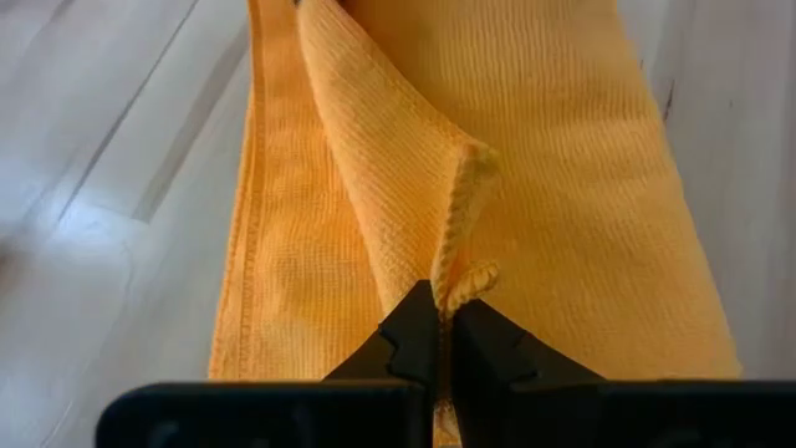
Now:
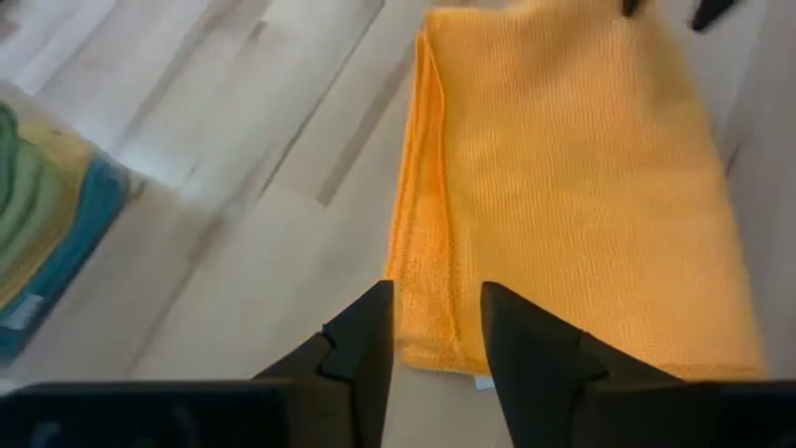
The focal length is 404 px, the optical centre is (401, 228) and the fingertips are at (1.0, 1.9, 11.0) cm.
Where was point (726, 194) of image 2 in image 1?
[668, 145]
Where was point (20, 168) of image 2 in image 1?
out of view
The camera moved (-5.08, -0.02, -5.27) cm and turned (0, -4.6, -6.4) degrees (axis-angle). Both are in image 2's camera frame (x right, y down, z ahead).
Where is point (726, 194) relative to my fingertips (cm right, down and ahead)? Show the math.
Match in image 1: (668, 145)
Lens distortion: too large to triangulate
Depth ≈ 18.6 cm
Right of the camera ≈ 15.2 cm
Down from the camera ≈ -1.6 cm
Offset = (right, down, depth) - fingertips = (15.2, -1.6, 18.6) - (1.0, 1.9, 11.0) = (14.2, -3.5, 7.6) cm
Between the fingers? no
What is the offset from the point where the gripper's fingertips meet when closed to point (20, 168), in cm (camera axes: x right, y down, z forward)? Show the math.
Match in image 1: out of view, so can't triangulate
Depth ≈ 20.4 cm
Right of the camera ≈ -19.5 cm
Down from the camera ≈ -3.1 cm
Offset = (right, down, depth) - fingertips = (-19.5, -3.1, 20.4) - (1.0, 1.9, 11.0) = (-20.5, -5.0, 9.4) cm
Between the fingers? no
